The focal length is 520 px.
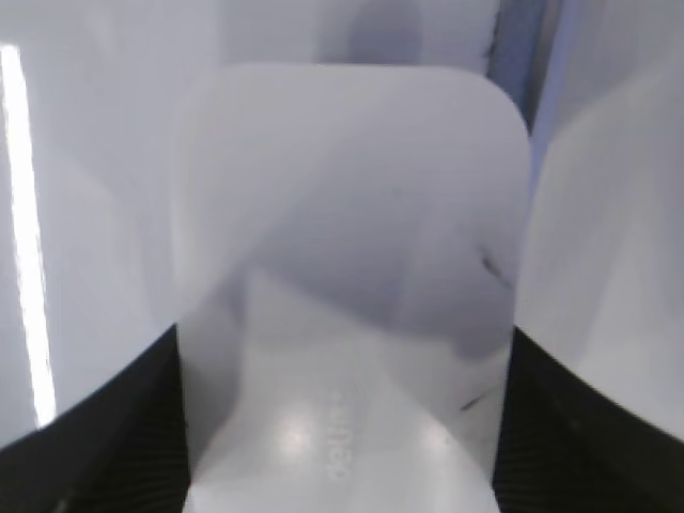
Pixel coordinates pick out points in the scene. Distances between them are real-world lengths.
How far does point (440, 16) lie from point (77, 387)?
0.158 m

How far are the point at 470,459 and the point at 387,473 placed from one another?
0.016m

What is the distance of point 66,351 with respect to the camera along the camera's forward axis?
0.552ft

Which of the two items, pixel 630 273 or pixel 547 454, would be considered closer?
pixel 547 454

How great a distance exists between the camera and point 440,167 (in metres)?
0.088

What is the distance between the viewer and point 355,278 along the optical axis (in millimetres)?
92

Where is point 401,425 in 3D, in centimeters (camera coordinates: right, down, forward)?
(1.1, 3.5, 9.8)

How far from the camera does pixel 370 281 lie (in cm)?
9.2

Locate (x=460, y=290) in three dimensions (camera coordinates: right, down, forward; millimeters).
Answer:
(20, 9, 93)

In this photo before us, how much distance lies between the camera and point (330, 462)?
100 millimetres

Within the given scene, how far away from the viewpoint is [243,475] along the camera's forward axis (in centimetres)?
10.2

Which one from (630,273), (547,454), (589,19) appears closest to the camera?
(547,454)

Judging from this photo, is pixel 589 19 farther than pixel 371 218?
Yes

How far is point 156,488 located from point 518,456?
62 millimetres

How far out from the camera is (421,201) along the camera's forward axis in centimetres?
8.9

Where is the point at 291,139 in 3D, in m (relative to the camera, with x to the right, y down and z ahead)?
(-0.009, -0.016, 0.087)

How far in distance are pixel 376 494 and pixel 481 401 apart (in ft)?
0.089

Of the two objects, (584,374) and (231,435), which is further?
(584,374)

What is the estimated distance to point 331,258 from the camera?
0.091 metres

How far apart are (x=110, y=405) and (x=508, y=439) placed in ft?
0.225

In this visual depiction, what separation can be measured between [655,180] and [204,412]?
130 millimetres

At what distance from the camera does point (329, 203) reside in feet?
0.293

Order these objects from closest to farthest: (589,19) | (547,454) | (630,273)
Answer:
(547,454) < (589,19) < (630,273)
